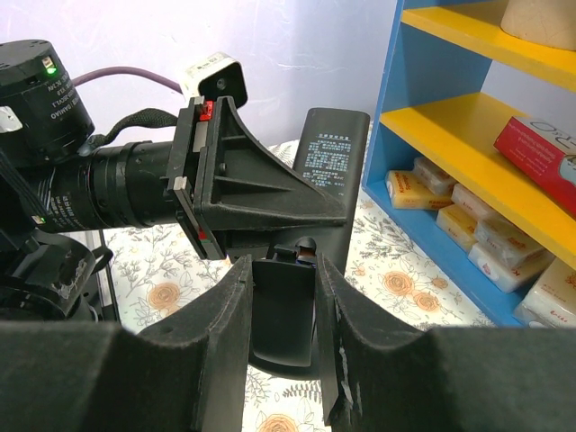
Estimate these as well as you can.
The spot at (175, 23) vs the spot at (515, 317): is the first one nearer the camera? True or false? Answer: False.
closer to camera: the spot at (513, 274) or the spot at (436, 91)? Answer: The spot at (513, 274).
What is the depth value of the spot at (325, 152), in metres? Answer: 0.235 metres.
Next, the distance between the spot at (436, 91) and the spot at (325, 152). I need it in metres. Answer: 0.380 metres.
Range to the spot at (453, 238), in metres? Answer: 0.500 metres.
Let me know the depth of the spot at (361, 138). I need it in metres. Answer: 0.240 metres.
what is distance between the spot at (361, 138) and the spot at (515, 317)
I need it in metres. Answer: 0.325 metres.
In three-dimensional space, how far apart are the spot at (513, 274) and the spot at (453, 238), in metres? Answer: 0.093 metres.
